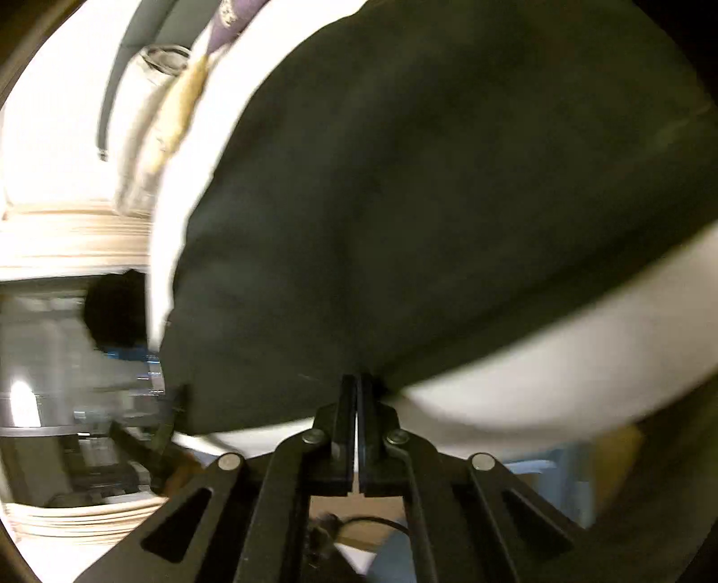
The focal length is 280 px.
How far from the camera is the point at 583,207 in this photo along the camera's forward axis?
0.230 ft

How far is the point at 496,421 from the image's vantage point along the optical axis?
0.322ft

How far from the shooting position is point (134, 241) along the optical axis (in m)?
1.676

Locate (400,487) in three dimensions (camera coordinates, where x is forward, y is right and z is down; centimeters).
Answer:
(6.9, 1.3, 5.3)

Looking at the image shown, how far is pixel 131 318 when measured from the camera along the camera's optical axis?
4.548 ft

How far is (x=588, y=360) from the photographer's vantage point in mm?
72

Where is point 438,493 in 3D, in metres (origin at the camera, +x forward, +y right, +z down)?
(0.055, 0.020, 0.045)

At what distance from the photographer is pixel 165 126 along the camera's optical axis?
590 mm

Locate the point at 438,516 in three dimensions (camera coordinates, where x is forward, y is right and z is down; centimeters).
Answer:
(4.7, 1.8, 4.6)

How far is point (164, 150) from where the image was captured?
65.3cm

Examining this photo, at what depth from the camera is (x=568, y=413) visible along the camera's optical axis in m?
0.077

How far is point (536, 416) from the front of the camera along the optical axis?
86 millimetres
